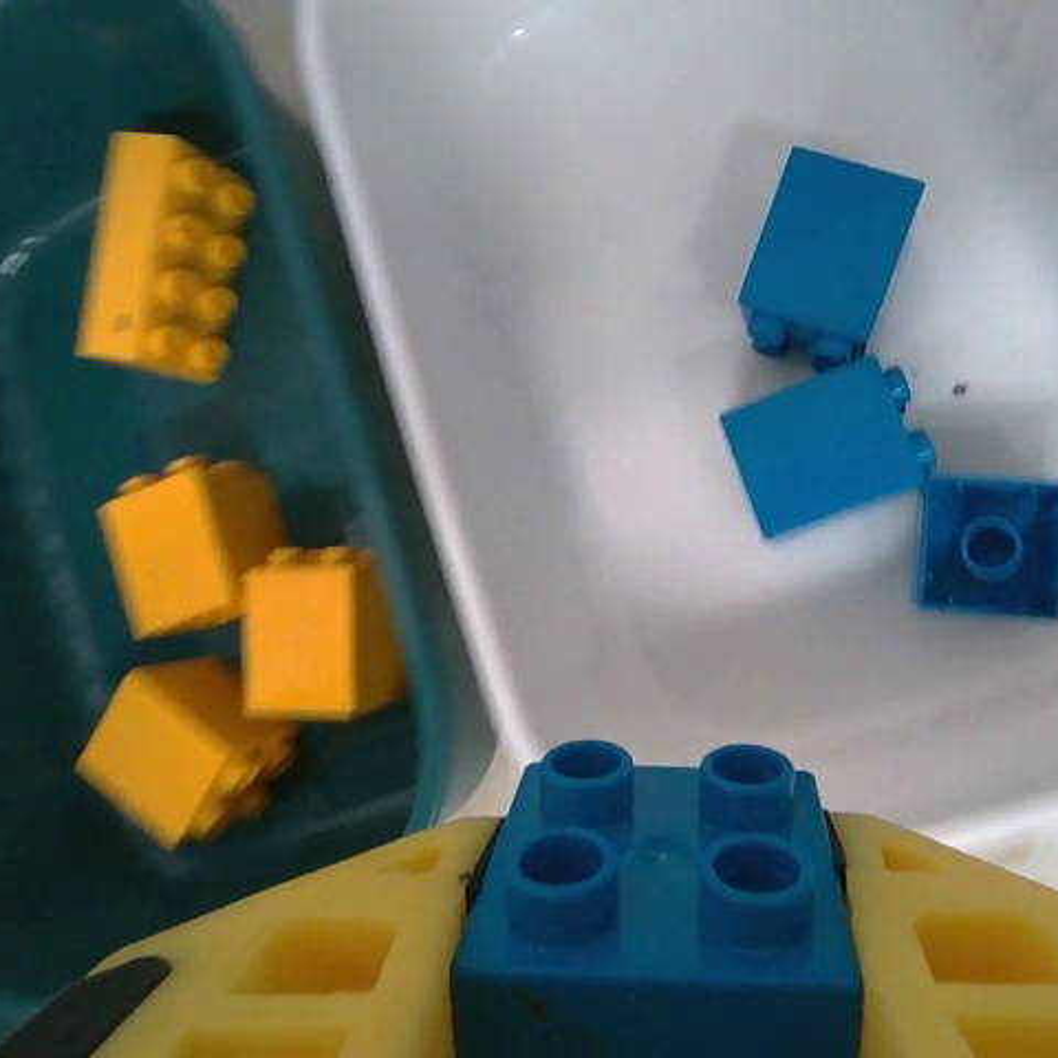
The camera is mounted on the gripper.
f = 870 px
Is the yellow brick at pixel (170, 252) at a smaller or larger distance from the camera than the blue brick at pixel (660, 915)? Choose closer or farther.
A: farther B: closer
Answer:
A: farther
Which direction, right or left, would a robot push the yellow brick at pixel (170, 252) to get it to the blue brick at pixel (660, 915)?
A: right B: left
Answer:
A: right
Seen in the photo, is the yellow brick at pixel (170, 252) positioned left or right of the white tub at pixel (556, 166)?
A: right B: left
Answer:
B: left
With respect to the camera, is the blue brick at pixel (660, 915) moved farther or closer when it's brought to the white tub at pixel (556, 166)?
A: farther B: closer
Answer:
A: farther
